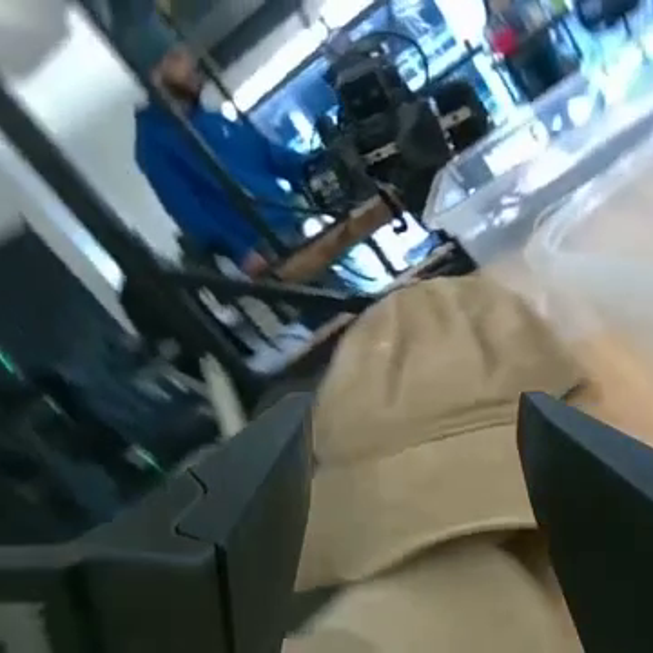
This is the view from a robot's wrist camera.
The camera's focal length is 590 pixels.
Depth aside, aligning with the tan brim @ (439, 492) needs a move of 0.024 metres right and 0.132 metres down.
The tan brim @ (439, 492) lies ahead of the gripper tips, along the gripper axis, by 0.160 metres.
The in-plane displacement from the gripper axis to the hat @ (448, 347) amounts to 0.039 metres right and 0.091 metres down.
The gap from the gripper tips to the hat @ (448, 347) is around 0.277 metres.
